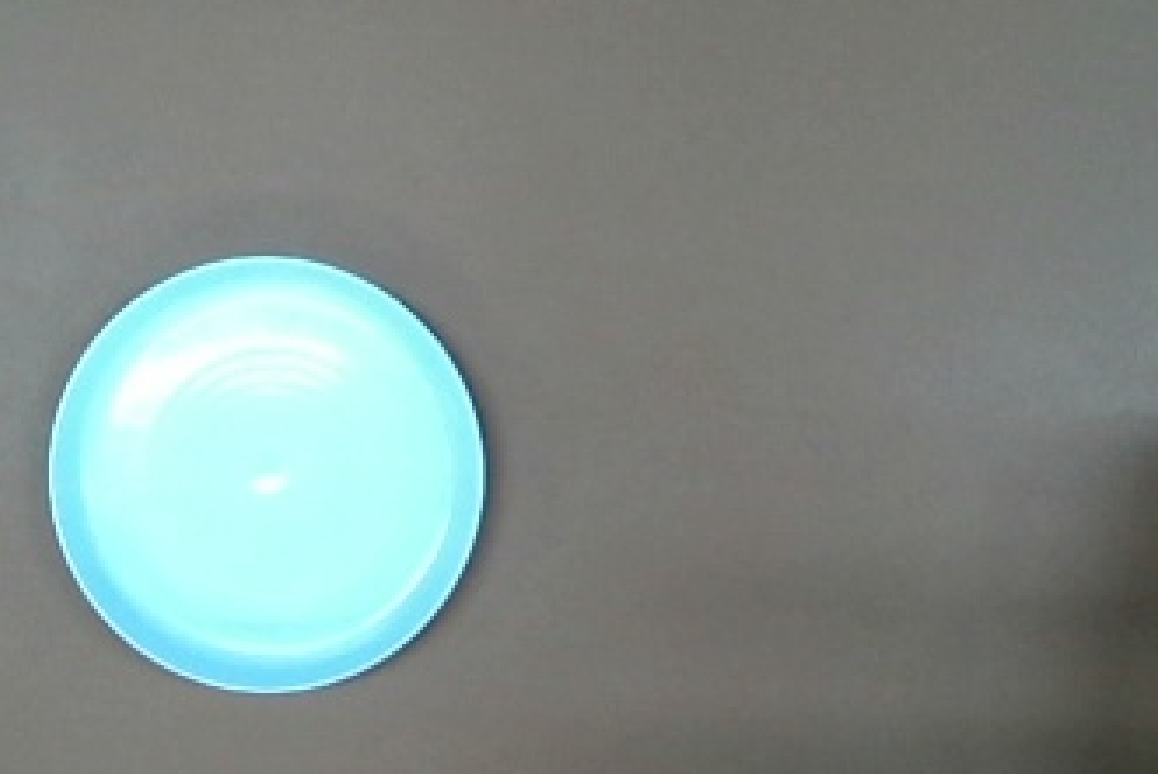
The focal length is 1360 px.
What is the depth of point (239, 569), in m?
0.591
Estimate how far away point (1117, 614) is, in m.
0.595
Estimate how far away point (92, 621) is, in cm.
59.8
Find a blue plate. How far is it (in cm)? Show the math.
Position in the image: (267, 471)
Endpoints: (50, 474), (484, 474)
Size in the image = 484 - 50 = 434 px
True size ≈ 18.5 cm
Depth = focal length · true size / size in the image = 1360 · 18.5 / 434 = 58.0 cm
